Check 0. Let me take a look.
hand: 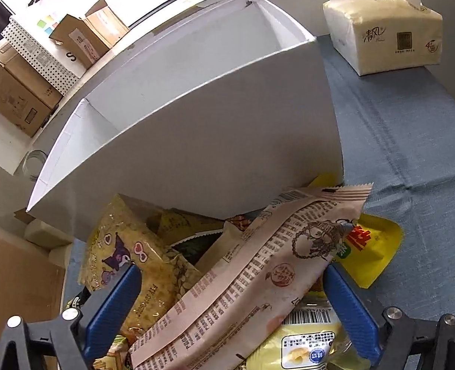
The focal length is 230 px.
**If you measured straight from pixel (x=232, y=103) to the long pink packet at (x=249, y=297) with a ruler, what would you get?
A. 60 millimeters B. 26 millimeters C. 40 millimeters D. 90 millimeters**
D

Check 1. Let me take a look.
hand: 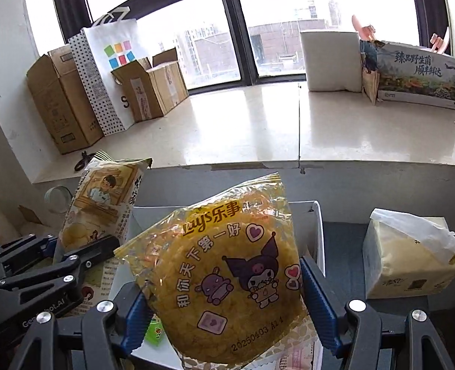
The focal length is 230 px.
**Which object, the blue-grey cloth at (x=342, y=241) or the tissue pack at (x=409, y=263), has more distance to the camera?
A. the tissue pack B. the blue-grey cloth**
B

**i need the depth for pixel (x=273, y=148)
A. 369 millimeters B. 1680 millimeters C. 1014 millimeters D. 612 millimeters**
A

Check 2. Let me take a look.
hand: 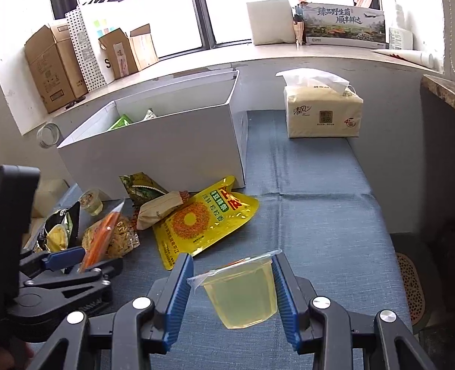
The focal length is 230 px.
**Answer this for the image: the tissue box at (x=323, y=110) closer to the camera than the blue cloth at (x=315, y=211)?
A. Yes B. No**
B

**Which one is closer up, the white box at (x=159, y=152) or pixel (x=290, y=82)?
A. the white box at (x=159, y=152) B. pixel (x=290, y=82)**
A

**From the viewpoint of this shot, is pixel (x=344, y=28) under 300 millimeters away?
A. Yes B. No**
B

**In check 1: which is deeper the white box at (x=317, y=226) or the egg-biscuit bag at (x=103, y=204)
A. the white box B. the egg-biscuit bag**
A

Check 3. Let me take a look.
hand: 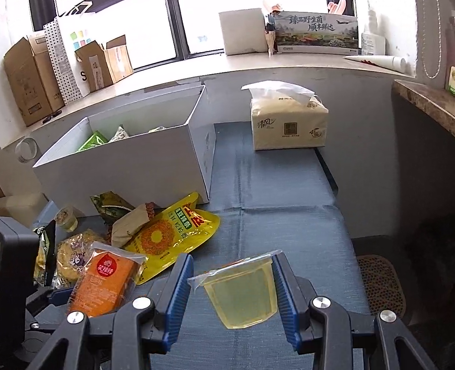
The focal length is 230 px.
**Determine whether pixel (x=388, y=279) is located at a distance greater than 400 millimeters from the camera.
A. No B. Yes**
B

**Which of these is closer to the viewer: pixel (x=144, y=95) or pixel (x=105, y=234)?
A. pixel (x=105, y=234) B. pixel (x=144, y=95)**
A

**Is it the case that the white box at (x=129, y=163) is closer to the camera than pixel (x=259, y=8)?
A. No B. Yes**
B

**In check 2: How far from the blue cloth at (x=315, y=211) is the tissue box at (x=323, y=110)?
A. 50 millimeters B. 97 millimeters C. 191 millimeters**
C

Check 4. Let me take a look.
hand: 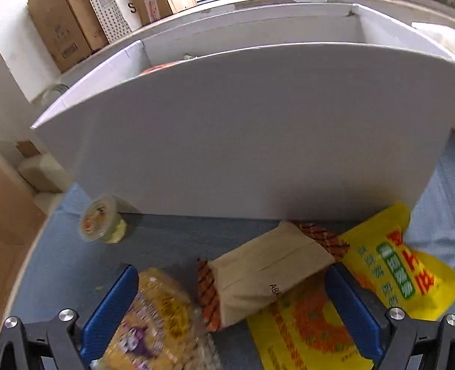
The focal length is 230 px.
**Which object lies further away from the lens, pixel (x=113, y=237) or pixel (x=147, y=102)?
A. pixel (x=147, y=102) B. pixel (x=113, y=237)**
B

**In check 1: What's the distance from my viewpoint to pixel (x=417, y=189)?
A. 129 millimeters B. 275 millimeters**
B

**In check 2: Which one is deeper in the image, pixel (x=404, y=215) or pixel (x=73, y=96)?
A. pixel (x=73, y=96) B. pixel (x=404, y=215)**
A

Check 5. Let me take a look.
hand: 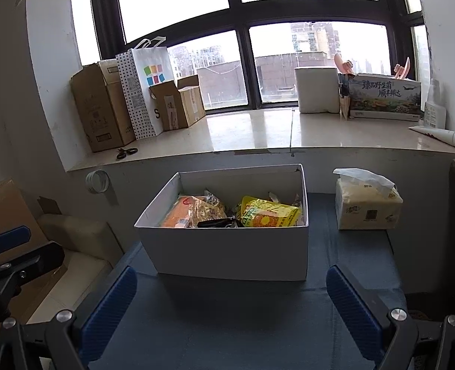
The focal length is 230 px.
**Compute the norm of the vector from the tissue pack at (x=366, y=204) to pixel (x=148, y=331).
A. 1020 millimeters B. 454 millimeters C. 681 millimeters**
B

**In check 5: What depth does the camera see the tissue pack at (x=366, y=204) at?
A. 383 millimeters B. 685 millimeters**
A

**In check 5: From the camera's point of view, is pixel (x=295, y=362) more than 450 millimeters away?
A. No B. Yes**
A

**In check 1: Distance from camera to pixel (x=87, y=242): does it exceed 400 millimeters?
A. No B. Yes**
A

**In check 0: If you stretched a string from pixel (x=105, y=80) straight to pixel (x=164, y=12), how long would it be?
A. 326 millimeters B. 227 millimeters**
A

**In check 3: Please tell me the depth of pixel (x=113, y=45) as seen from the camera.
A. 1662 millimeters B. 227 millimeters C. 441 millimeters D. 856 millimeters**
D

